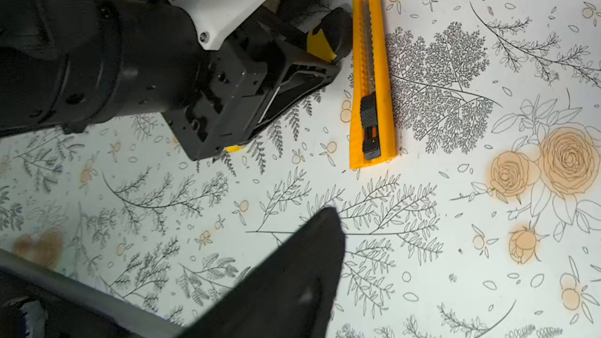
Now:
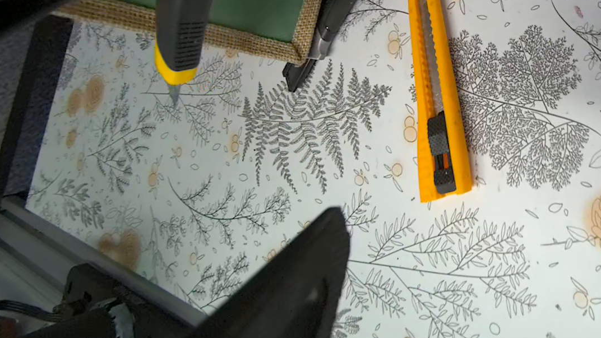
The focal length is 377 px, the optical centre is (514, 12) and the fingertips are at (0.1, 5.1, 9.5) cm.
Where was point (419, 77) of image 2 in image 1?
[357, 65]
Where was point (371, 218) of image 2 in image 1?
[305, 192]
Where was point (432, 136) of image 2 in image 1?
[364, 111]
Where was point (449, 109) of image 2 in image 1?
[380, 91]
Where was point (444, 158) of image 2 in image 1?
[373, 130]
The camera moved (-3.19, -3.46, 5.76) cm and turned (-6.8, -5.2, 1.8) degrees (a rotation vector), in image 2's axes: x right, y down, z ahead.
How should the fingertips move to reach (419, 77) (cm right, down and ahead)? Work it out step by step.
Match in image 1: (357, 65)
Lens distortion: small
Corrected for the turn = (357, 65) rotated by (6.8, 5.2, -1.8) degrees = (398, 23)
Disparity in y = 23 - 77 = -54 px
Pixels from centre = 23 - 12 = 11 px
Depth = (focal length * move down - pixels from centre * move ahead) / disparity = (377 * (-3.46) - 11 * 5.76) / (-54) = (-1304.42 - 63.36) / (-54) = -1367.78 / (-54) = 25.3 cm
Right of the camera: about -6.3 cm
Down from the camera: about 4.1 cm
From the fingertips = (right, down, depth) - fingertips = (-6.3, 4.1, 25.3) - (0.1, 5.1, 9.5) = (-6.4, -1.0, 15.8) cm
Between the fingers? no
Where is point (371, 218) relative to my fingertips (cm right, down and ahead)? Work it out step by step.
Match in image 1: (305, 192)
Lens distortion: small
Corrected for the turn = (305, 192) rotated by (6.8, 5.2, -1.8) degrees = (361, 139)
Disparity in y = 139 - 218 = -79 px
Pixels from centre = 139 - 12 = 127 px
Depth = (focal length * move down - pixels from centre * move ahead) / disparity = (377 * (-3.46) - 127 * 5.76) / (-79) = (-1304.42 - 731.52) / (-79) = -2035.94 / (-79) = 25.8 cm
Right of the camera: about -9.7 cm
Down from the camera: about 13.2 cm
From the fingertips = (right, down, depth) - fingertips = (-9.7, 13.2, 25.8) - (0.1, 5.1, 9.5) = (-9.8, 8.1, 16.3) cm
Between the fingers? no
